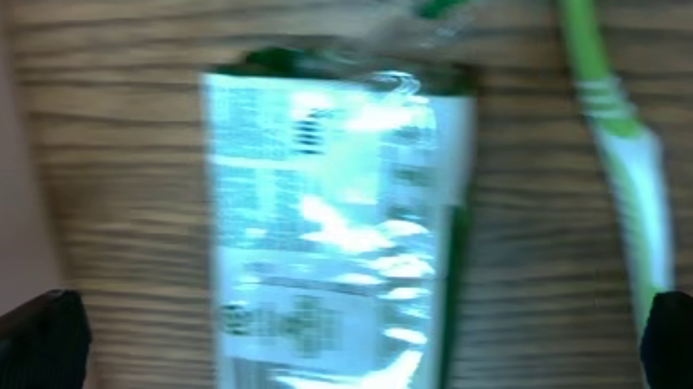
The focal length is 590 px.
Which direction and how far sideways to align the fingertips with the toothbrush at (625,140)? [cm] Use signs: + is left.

-5.9

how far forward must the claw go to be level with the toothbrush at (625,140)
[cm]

4.2

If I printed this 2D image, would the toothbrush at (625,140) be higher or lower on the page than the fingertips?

higher

